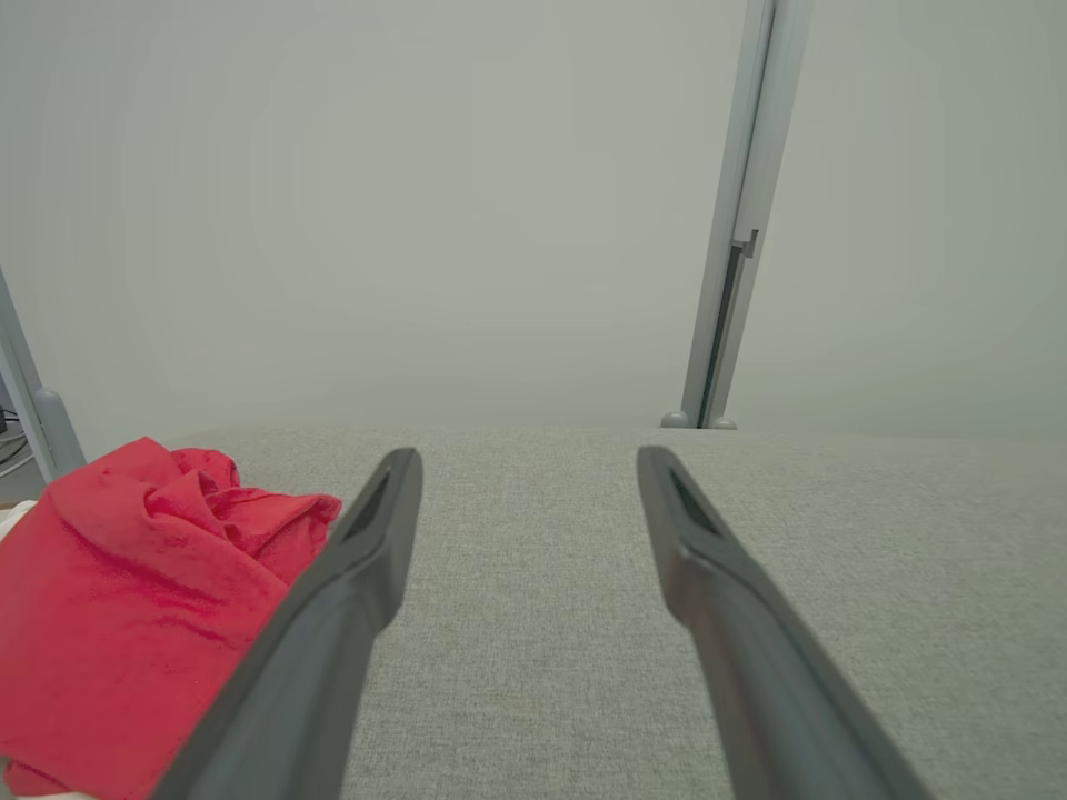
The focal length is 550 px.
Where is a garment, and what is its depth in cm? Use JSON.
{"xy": [100, 612], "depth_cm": 23.2}
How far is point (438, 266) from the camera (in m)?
0.735
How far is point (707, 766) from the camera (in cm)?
21.1
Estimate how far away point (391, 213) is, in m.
0.706
